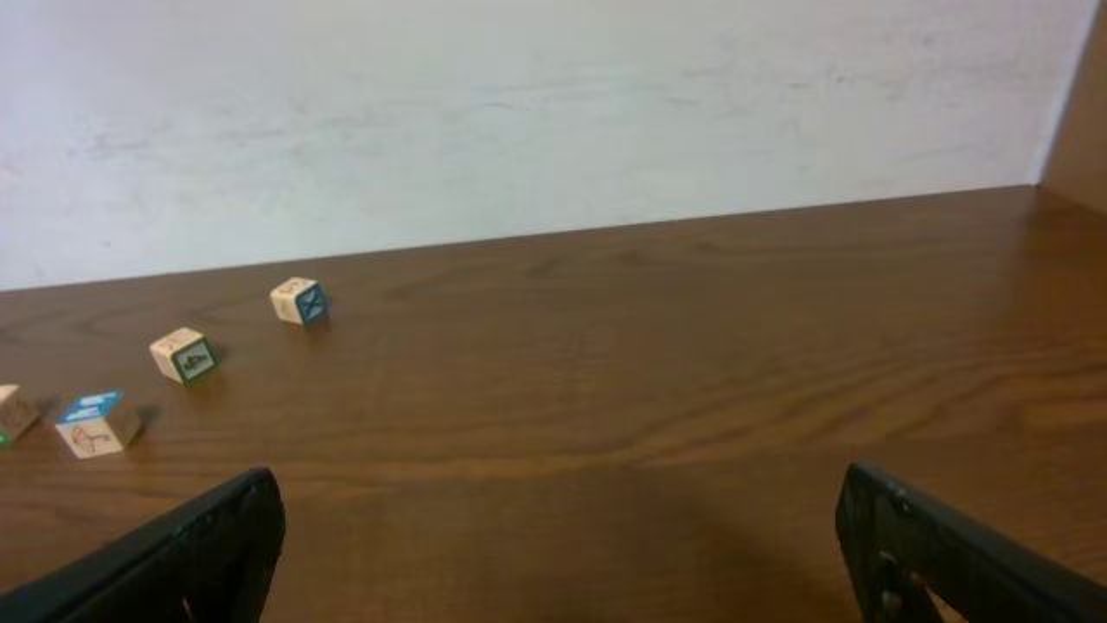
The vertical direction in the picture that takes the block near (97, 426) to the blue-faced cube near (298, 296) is up.
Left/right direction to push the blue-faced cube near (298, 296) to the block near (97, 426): left.
